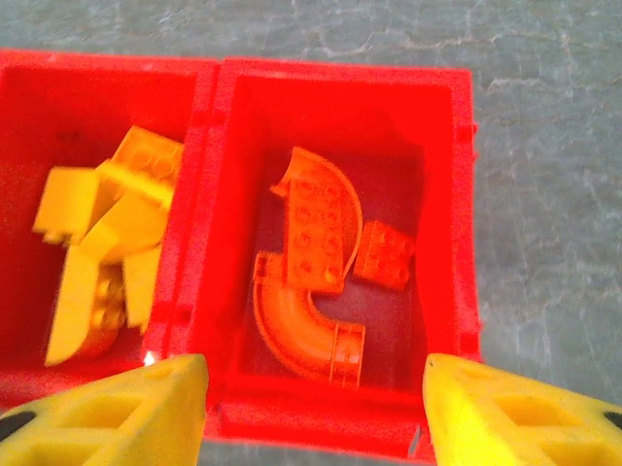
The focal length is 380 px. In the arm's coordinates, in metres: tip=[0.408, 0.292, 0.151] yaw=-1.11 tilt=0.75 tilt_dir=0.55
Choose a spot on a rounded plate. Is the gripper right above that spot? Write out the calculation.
Rounded plate: pixel (349, 212)
Where the gripper would land: (333, 358)
Gap right in the image ~ 0.010 m
Gap up in the image ~ 0.081 m
Image right, in the arm's axes = (cos(yaw), sin(yaw)) = (cos(-1.11), sin(-1.11)) = (0.445, -0.896)
Image up, in the arm's axes = (-sin(yaw), cos(yaw)) = (0.896, 0.445)
Move = gap right * image right + gap up * image up = 0.010 * (0.445, -0.896) + 0.081 * (0.896, 0.445) = (0.077, 0.027) m
Target = tip + move = (0.408, 0.292) + (0.077, 0.027) = (0.485, 0.319) m
Distance to move = sqrt(0.077**2 + 0.027**2) = 0.082 m
Lined up (within 0.02 m)? 0.082 >= 0.02, so no
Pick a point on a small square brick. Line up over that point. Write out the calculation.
Small square brick: pixel (384, 254)
Where the gripper would land: (333, 358)
Gap right in the image ~ 0.028 m
Gap up in the image ~ 0.055 m
Image right, in the arm's axes = (cos(yaw), sin(yaw)) = (cos(-1.11), sin(-1.11)) = (0.445, -0.896)
Image up, in the arm's axes = (-sin(yaw), cos(yaw)) = (0.896, 0.445)
Move = gap right * image right + gap up * image up = 0.028 * (0.445, -0.896) + 0.055 * (0.896, 0.445) = (0.062, -0.001) m
Target = tip + move = (0.408, 0.292) + (0.062, -0.001) = (0.470, 0.291) m
Distance to move = sqrt(0.062**2 + (-0.001)**2) = 0.062 m
Already lined up (within 0.02 m)? 0.062 >= 0.02, so no
